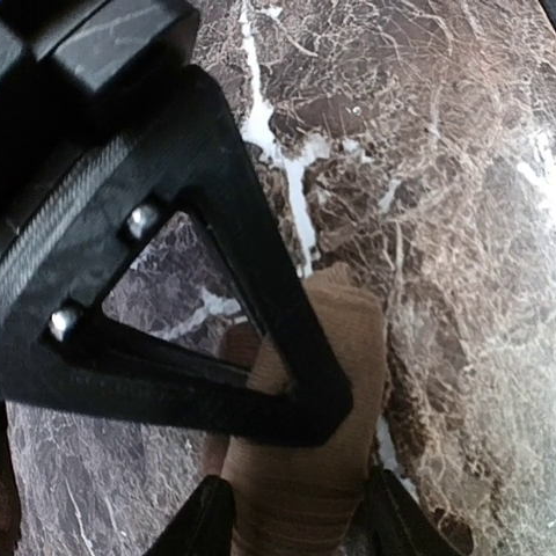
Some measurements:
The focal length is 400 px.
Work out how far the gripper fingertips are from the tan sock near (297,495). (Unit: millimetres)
4 millimetres
